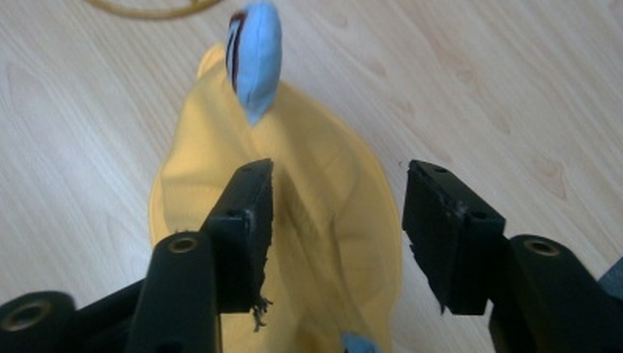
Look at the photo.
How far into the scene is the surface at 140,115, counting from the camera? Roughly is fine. About 24 cm.
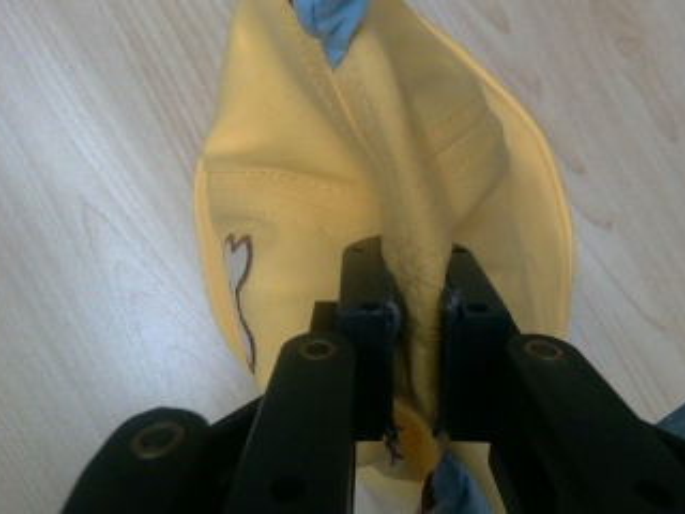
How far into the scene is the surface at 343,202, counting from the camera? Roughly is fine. About 12 cm.
